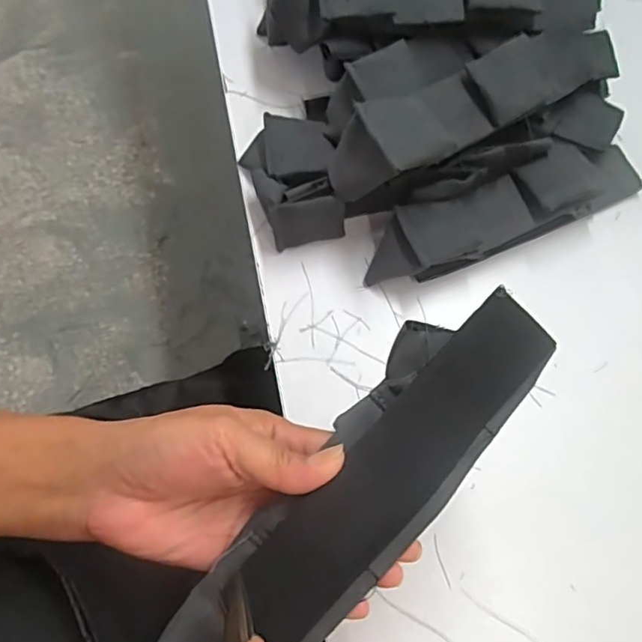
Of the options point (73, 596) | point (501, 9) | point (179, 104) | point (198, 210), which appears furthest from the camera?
point (179, 104)

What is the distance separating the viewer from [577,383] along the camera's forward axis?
37.2 cm

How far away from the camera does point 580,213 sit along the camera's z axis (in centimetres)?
40.6

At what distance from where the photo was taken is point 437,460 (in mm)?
235

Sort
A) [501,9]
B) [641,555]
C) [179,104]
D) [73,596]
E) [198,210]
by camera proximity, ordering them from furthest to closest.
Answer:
[179,104]
[198,210]
[501,9]
[641,555]
[73,596]

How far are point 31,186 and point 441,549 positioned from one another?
4.646ft

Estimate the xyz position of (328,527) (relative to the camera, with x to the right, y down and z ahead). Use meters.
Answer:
(0.003, 0.086, 0.233)

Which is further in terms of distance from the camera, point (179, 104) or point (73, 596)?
point (179, 104)

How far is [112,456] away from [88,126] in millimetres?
1480

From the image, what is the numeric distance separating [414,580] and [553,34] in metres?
0.379

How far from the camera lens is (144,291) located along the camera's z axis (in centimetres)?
130.7

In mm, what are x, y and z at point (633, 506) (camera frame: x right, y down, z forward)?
(199, 118, 351)

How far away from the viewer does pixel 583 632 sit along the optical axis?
0.327m

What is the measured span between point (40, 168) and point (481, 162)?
1.350 metres

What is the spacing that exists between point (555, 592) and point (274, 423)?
217mm

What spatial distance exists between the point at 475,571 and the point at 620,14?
0.444m

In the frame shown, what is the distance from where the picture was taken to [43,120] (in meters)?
1.487

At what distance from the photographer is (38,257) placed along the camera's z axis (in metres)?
1.335

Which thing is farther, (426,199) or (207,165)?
(207,165)

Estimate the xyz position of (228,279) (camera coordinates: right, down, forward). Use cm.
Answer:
(-20.6, -9.1, 129.4)

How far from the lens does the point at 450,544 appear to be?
1.117 feet

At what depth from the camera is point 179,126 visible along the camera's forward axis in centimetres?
144.4

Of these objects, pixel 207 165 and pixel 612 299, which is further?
pixel 207 165
